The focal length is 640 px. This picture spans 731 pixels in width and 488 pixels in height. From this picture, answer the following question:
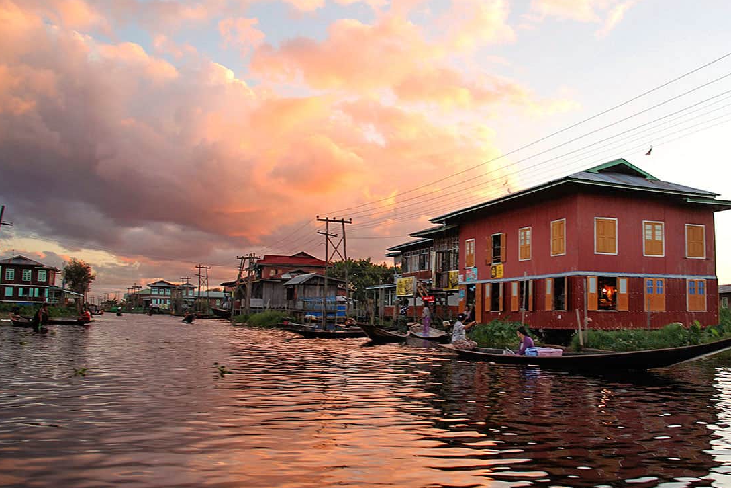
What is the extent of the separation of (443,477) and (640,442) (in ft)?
13.4

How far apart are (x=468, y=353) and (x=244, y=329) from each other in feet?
142

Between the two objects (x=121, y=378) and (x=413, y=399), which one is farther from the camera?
(x=121, y=378)

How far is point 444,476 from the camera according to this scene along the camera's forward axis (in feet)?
26.0

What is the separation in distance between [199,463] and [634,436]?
276 inches

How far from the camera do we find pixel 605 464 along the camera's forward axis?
8.66 meters

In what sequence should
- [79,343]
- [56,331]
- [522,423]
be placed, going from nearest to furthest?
[522,423] < [79,343] < [56,331]

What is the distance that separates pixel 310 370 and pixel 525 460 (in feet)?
43.1

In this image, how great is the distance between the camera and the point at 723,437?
10.7 meters

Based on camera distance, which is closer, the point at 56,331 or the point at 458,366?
the point at 458,366

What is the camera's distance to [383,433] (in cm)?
1059

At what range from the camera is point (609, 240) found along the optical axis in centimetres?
3004

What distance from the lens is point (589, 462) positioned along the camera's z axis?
8.75m

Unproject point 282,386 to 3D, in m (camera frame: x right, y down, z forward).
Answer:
(-2.17, 3.72, 16.65)

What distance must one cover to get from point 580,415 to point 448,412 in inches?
104

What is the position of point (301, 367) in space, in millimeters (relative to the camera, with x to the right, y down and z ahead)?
(-2237, 4330, 22442)

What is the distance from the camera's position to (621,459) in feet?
29.3

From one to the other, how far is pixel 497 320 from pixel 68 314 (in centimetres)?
6150

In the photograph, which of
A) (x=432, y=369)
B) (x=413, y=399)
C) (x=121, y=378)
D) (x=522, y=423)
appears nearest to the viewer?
(x=522, y=423)

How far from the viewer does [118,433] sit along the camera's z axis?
10042mm

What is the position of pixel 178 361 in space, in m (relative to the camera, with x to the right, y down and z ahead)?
(-7.08, 4.45, 24.31)

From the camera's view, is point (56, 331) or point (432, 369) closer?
point (432, 369)

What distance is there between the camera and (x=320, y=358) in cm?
2643
